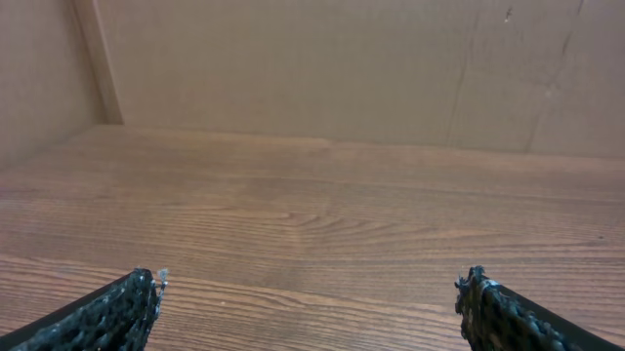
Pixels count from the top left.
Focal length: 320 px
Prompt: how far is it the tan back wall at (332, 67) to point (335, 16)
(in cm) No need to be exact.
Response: around 8 cm

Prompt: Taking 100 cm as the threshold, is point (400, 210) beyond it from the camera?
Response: no

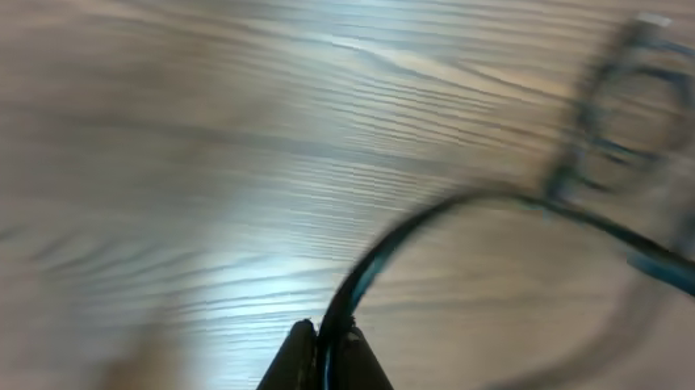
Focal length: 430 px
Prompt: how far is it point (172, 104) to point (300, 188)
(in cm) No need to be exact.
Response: around 10 cm

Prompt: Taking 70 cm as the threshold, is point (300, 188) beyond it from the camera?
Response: no

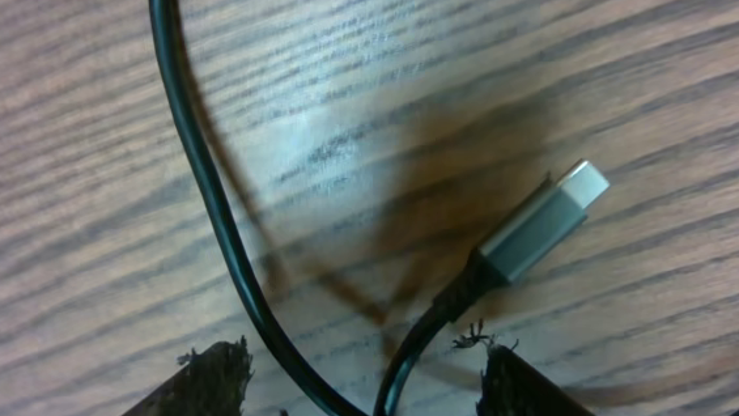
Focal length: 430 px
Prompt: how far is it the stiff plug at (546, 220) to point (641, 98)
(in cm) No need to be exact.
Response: around 4 cm

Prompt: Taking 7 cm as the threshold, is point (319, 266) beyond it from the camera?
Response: yes

